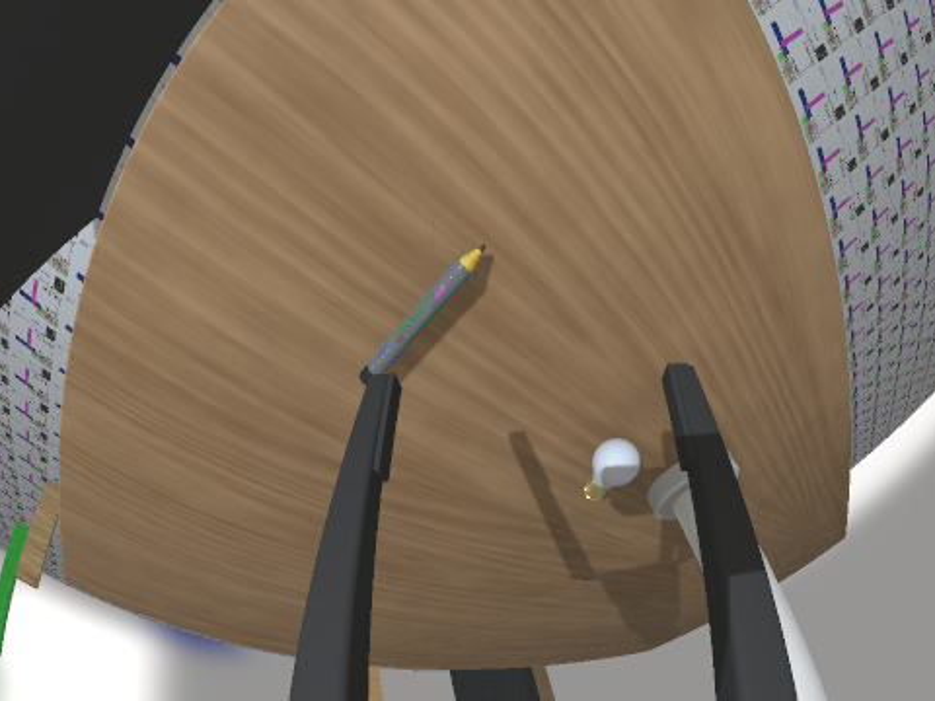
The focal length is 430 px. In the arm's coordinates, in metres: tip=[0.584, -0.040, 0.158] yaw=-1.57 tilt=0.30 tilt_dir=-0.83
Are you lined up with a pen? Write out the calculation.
Pen: pixel (423, 314)
Where the gripper would land: (487, 256)
Error right in the image ≈ -0.032 m
Error up in the image ≈ -0.018 m
Image right, in the arm's axes = (cos(yaw), sin(yaw)) = (cos(-1.57), sin(-1.57)) = (0.001, -1.000)
Image up, in the arm's axes = (-sin(yaw), cos(yaw)) = (1.000, 0.001)
Move = error right * image right + error up * image up = -0.032 * (0.001, -1.000) + (-0.018) * (1.000, 0.001) = (-0.018, 0.032) m
Goal = tip + move = (0.584, -0.040) + (-0.018, 0.032) = (0.566, -0.008) m
Length of the move = sqrt((-0.018)^2 + 0.032^2) = 0.037 m
Lined up (within 0.02 m)? 0.037 >= 0.02, so no
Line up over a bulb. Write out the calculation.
Bulb: pixel (612, 468)
Where the gripper would land: (487, 256)
Error right in the image ≈ 0.064 m
Error up in the image ≈ -0.149 m
Image right, in the arm's axes = (cos(yaw), sin(yaw)) = (cos(-1.57), sin(-1.57)) = (0.001, -1.000)
Image up, in the arm's axes = (-sin(yaw), cos(yaw)) = (1.000, 0.001)
Move = error right * image right + error up * image up = 0.064 * (0.001, -1.000) + (-0.149) * (1.000, 0.001) = (-0.149, -0.064) m
Goal = tip + move = (0.584, -0.040) + (-0.149, -0.064) = (0.435, -0.104) m
Length of the move = sqrt((-0.149)^2 + (-0.064)^2) = 0.162 m
Lined up already (within 0.02 m)? 0.162 >= 0.02, so no
